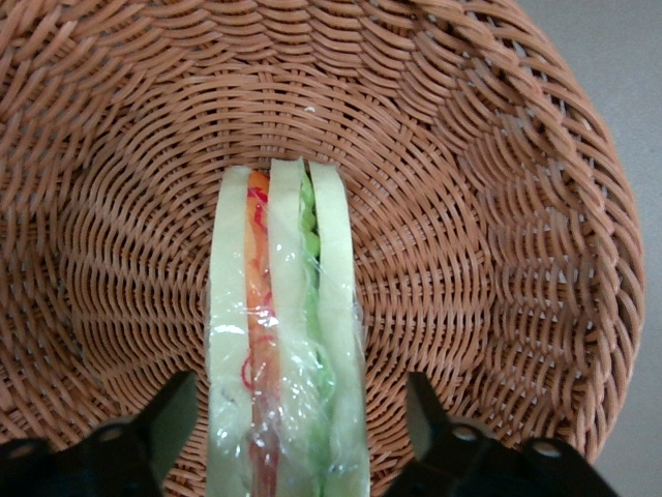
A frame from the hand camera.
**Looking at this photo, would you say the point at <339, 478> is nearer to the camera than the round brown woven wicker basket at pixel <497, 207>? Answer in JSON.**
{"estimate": true}

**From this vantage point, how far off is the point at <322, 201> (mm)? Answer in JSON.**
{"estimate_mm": 150}

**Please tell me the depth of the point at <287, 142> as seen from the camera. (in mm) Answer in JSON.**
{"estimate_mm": 178}

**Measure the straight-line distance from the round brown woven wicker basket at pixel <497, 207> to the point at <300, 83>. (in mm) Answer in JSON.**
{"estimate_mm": 100}

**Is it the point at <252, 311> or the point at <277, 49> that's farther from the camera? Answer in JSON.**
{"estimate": "point at <277, 49>"}

